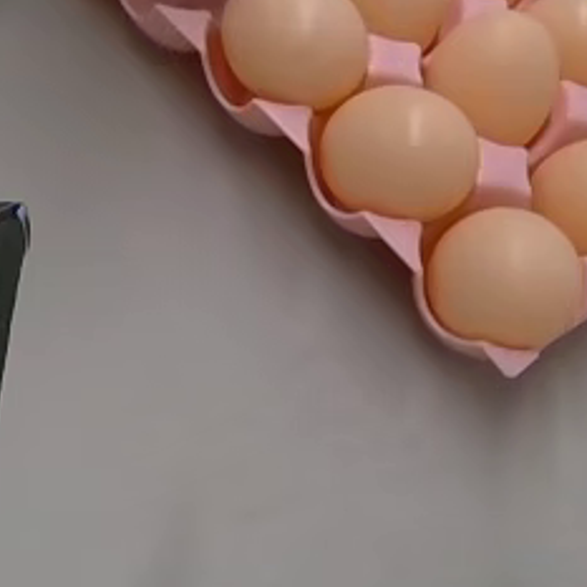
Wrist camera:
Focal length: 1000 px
Does the smooth pale orange-tan egg need to be pushed right or left to be horizontally centred in the photo?

Left.

Is the width of the smooth pale orange-tan egg shorter than 9 centimetres? Write 1 for yes and 0 for no.

1

